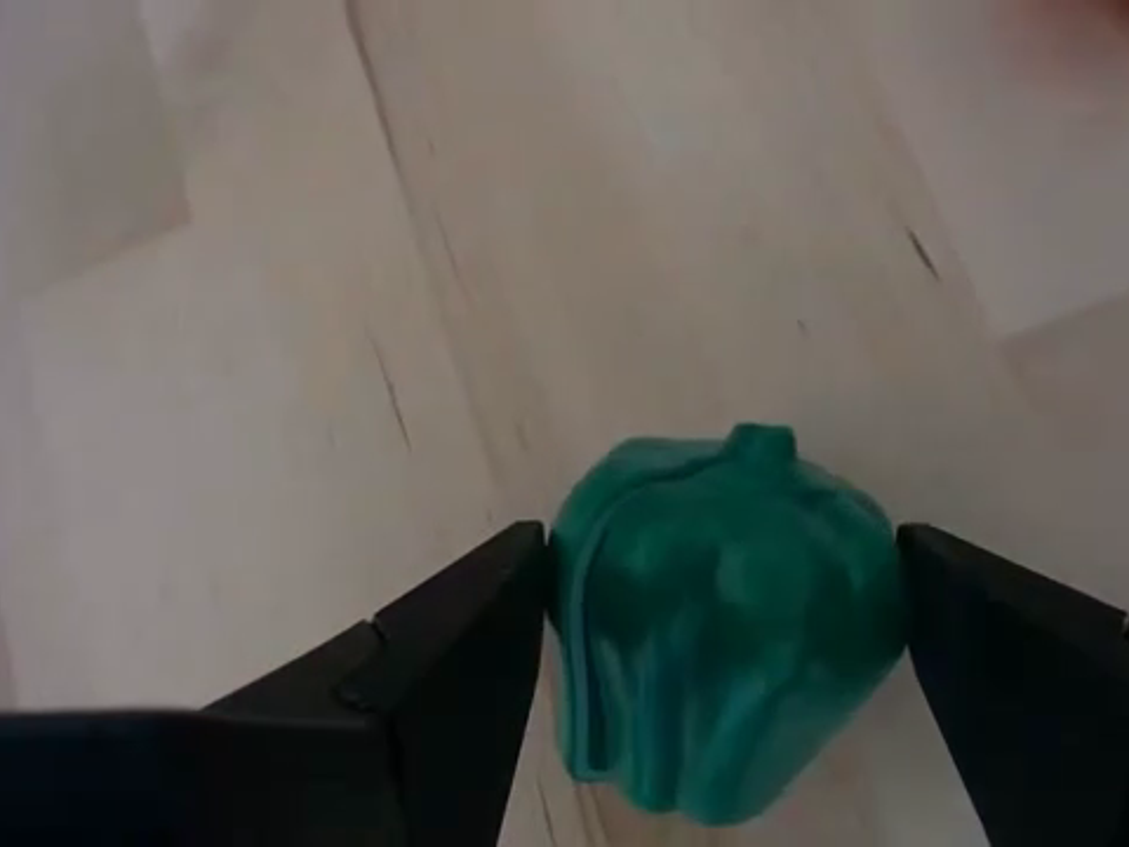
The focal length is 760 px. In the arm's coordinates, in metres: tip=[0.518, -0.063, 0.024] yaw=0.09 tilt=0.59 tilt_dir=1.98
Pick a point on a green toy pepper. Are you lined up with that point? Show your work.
Green toy pepper: pixel (723, 617)
Going straight down, the gripper lands at: (722, 563)
Gap right in the image ≈ 0.001 m
Gap up in the image ≈ -0.007 m
Image right, in the arm's axes = (cos(yaw), sin(yaw)) = (cos(0.09), sin(0.09)) = (0.996, 0.090)
Image up, in the arm's axes = (-sin(yaw), cos(yaw)) = (-0.090, 0.996)
Move = gap right × image right + gap up × image up = 0.001 × (0.996, 0.090) + (-0.007) × (-0.090, 0.996) = (0.002, -0.007) m
Goal = tip + move = (0.518, -0.063) + (0.002, -0.007) = (0.520, -0.070) m
Length of the move = √(0.002² + (-0.007)²) = 0.007 m
Lined up (within 0.02 m)? 0.007 < 0.02, so yes
